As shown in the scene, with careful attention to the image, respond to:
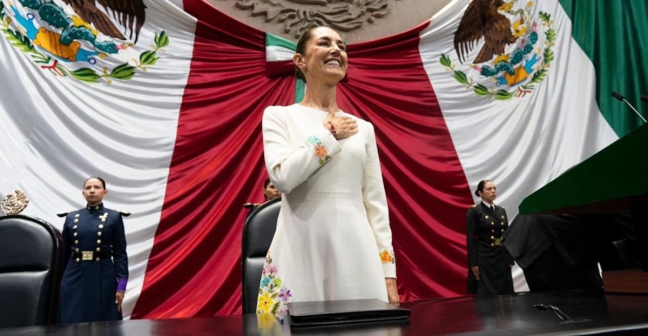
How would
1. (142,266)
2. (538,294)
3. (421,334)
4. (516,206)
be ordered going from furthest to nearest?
1. (516,206)
2. (142,266)
3. (538,294)
4. (421,334)

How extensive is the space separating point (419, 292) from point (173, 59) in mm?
2611

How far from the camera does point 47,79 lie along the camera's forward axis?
3.66 m

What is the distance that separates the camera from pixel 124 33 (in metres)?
3.93

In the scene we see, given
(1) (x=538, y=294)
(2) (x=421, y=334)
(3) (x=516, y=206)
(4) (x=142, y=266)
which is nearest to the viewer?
(2) (x=421, y=334)

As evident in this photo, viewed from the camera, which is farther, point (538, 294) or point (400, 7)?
point (400, 7)

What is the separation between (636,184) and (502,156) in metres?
4.13

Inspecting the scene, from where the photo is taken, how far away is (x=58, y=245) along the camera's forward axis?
1.18 meters

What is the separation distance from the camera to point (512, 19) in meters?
4.88

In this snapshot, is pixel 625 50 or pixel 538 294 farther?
pixel 625 50

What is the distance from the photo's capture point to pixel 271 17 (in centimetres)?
438

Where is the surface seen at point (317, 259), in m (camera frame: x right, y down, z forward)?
(-0.01, 0.18, 1.06)

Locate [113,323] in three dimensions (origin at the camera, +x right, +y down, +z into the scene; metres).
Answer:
(-0.29, 0.21, 0.74)

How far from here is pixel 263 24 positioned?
439 centimetres

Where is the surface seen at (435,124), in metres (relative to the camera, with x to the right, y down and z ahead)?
(0.95, -0.37, 4.61)

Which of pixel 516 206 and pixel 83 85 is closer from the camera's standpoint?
pixel 83 85

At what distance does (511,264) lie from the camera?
430 cm

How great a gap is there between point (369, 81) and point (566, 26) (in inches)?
80.7

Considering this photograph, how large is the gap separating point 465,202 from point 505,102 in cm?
99

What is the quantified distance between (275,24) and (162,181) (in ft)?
5.15

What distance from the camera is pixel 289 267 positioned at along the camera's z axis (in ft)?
3.50

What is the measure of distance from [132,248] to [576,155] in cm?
380

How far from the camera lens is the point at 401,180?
4375 millimetres
